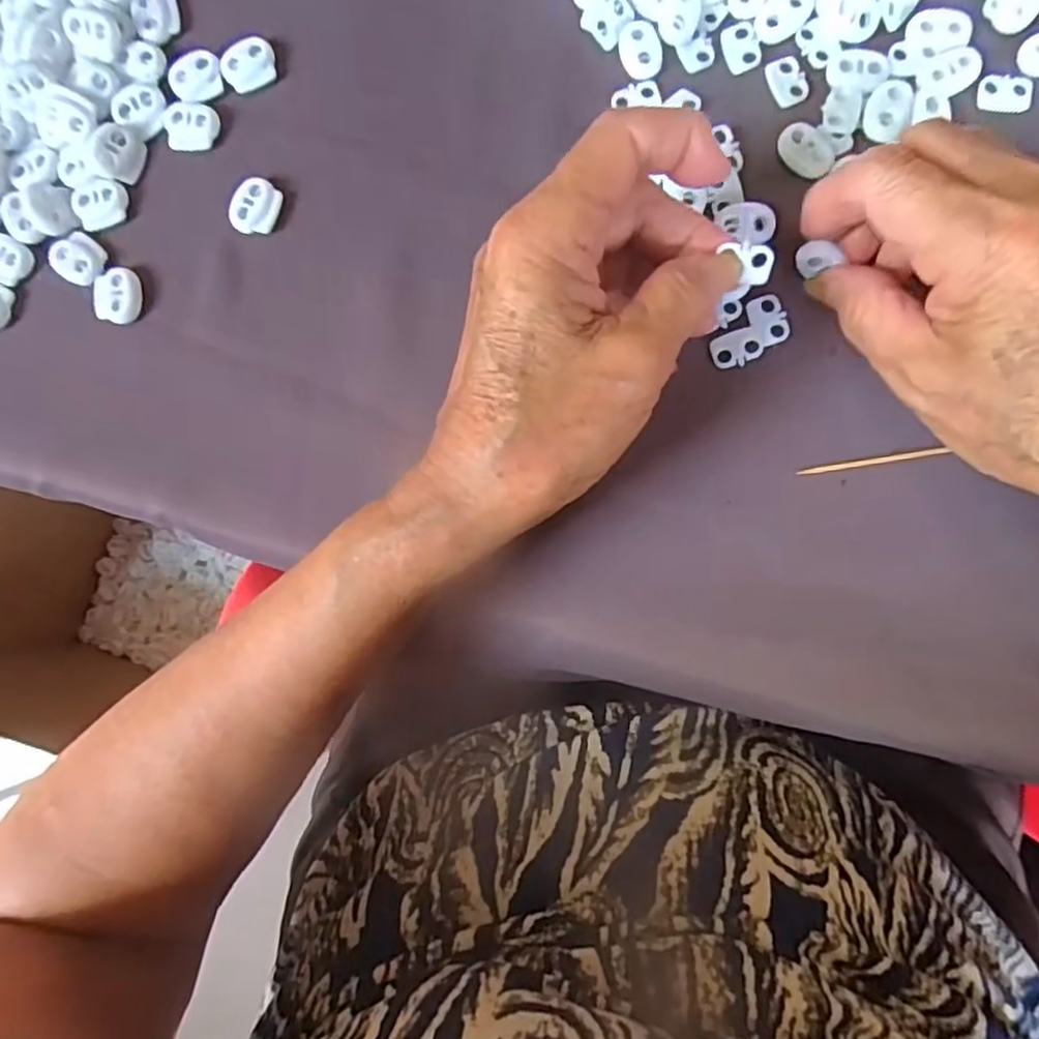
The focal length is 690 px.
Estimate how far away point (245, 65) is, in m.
0.28
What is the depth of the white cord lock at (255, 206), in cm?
27.8
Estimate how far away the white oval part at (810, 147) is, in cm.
25.9
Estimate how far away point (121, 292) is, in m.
0.28
